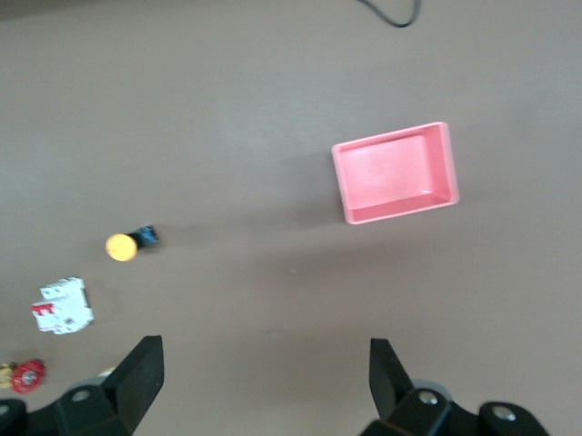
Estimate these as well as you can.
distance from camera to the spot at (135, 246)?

19.3 inches

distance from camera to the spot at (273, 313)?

22.4 inches

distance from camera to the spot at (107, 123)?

21.1 inches

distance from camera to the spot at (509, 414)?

3.7 inches

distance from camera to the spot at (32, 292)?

23.0 inches

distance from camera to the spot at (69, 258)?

22.5 inches

